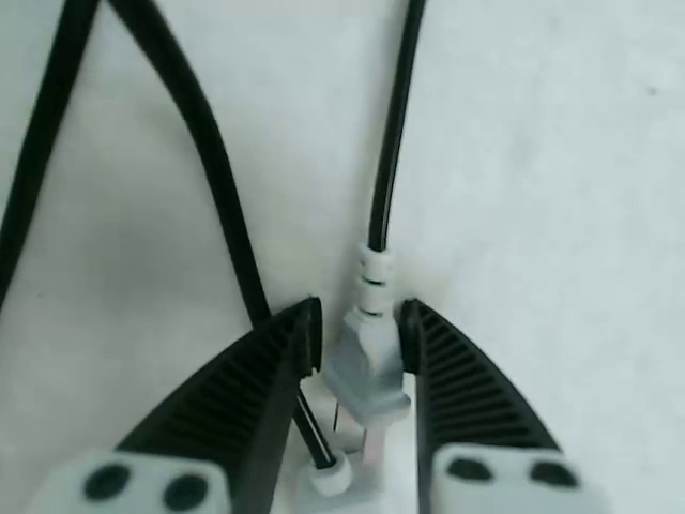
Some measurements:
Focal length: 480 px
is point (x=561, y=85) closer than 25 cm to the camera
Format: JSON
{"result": true}
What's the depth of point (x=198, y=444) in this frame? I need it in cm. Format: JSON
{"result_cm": 8.5}
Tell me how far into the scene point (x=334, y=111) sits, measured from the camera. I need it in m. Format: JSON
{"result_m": 0.112}
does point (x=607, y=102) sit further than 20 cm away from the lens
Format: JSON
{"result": false}
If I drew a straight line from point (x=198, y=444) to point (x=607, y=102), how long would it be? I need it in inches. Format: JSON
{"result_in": 4.4}
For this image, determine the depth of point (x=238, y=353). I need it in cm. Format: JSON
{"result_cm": 10.7}
